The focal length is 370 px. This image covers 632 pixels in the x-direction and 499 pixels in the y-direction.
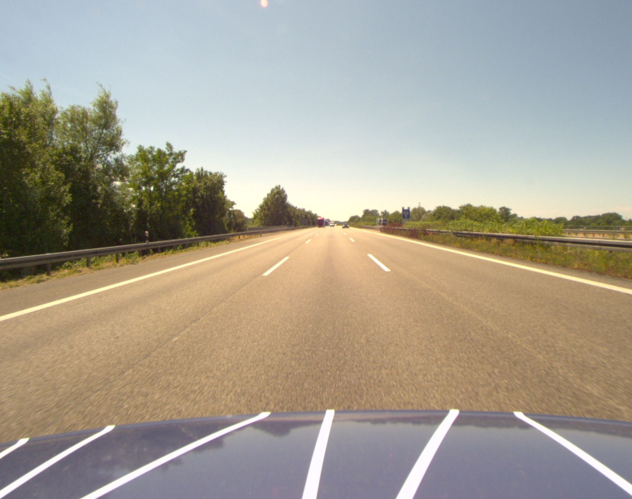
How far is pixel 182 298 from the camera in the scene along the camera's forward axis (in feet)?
28.9

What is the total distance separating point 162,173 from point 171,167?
5.98 feet

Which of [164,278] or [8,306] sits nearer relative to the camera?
[8,306]

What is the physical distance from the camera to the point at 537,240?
13.0m

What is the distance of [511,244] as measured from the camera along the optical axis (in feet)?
48.5

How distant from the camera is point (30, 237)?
601 inches

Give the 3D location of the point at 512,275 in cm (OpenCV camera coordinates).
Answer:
(553, 70, 1010)

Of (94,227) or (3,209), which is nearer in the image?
(3,209)

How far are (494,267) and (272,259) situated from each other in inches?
372

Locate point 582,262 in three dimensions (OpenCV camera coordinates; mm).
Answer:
(8502, 392, 11357)

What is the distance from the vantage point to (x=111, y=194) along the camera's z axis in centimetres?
2255

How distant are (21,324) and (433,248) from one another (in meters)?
17.6

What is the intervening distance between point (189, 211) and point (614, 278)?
34.5 meters

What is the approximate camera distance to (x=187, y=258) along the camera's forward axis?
19.5 metres

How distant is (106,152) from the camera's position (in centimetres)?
2687

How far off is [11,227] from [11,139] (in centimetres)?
334

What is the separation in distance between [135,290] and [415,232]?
24.1 meters

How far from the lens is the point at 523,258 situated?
1280 cm

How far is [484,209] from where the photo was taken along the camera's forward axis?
7522 cm

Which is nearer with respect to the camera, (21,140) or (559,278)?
(559,278)

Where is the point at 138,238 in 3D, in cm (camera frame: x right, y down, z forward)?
(-1318, -93, 2796)

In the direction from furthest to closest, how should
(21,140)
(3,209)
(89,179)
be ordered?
(89,179) > (3,209) > (21,140)

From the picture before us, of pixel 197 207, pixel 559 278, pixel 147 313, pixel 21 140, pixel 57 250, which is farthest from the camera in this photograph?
pixel 197 207
